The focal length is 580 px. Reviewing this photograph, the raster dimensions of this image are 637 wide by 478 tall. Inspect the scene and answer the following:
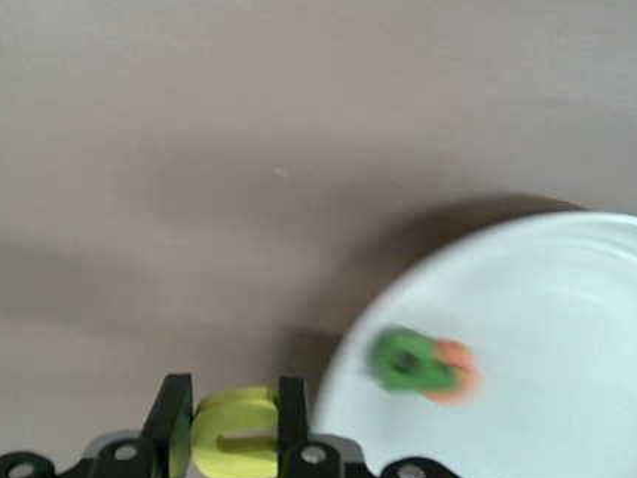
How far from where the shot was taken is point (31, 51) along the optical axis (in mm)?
196

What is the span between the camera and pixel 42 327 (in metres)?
0.228

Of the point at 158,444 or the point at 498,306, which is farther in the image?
the point at 498,306

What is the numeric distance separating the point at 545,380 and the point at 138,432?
0.626 ft

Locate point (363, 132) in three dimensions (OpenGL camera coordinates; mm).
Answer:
(17, 41, -220)

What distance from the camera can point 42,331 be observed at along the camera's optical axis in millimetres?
228

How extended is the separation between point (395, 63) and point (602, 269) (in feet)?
0.393

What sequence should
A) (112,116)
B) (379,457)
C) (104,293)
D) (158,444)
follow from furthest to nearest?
(379,457) > (104,293) > (112,116) > (158,444)

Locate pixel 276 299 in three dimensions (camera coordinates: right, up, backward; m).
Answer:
(-0.017, -0.024, -0.236)

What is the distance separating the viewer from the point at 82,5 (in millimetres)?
193

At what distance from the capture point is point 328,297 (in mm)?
238

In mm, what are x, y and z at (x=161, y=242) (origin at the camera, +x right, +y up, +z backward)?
(-62, -1, -223)

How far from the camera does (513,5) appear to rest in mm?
214

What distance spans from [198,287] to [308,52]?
101mm

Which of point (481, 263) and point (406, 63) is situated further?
point (481, 263)

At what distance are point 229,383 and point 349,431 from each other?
55 mm

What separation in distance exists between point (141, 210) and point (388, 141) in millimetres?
99

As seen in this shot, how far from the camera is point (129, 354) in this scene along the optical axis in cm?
23.6

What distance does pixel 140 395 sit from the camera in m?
0.242

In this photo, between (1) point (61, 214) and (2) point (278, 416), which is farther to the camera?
(1) point (61, 214)

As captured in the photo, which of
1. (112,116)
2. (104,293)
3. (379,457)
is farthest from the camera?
(379,457)

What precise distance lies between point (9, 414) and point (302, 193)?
15.5cm

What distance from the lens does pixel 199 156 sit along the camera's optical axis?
21.5 centimetres
